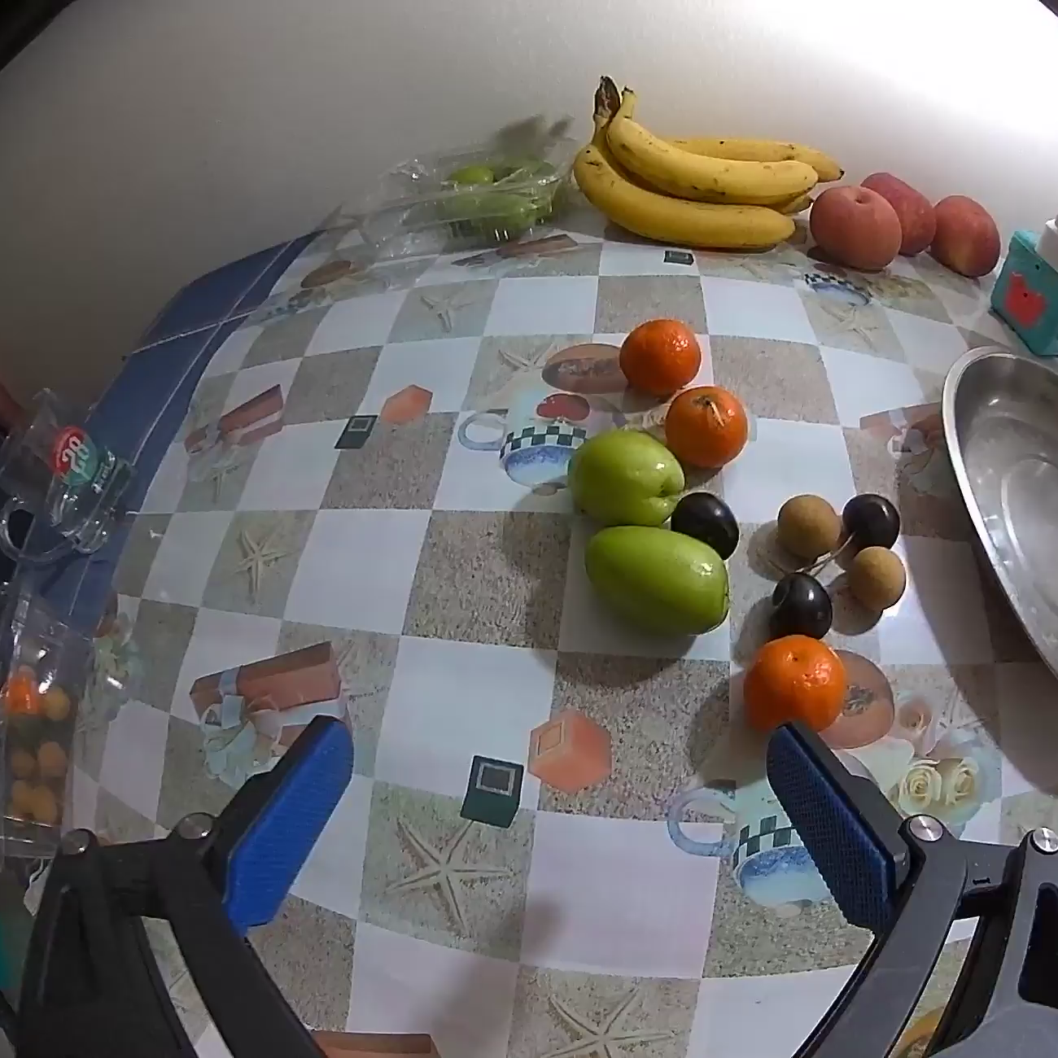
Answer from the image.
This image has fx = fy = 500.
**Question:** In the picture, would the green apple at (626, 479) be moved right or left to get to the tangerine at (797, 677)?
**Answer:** right

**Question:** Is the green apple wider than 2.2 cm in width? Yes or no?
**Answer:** yes

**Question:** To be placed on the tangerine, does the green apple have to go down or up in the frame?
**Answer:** down

